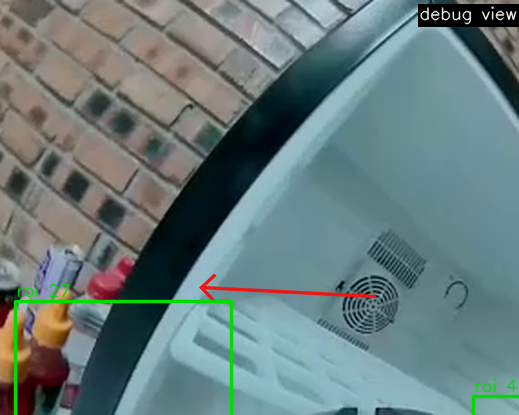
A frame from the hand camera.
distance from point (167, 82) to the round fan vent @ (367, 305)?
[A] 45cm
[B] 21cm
A
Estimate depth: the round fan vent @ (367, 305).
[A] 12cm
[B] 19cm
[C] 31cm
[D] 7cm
C
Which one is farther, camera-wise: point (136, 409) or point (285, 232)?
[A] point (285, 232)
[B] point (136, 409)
A
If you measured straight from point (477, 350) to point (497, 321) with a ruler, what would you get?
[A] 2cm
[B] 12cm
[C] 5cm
C
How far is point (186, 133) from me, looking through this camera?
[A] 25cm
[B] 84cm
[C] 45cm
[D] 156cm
C
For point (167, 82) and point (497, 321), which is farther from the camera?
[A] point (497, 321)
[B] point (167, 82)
B
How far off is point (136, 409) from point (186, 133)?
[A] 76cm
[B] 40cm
B
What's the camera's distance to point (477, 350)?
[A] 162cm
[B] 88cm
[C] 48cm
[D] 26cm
D
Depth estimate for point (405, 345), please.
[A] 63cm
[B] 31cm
B
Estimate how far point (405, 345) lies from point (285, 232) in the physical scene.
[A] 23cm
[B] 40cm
A
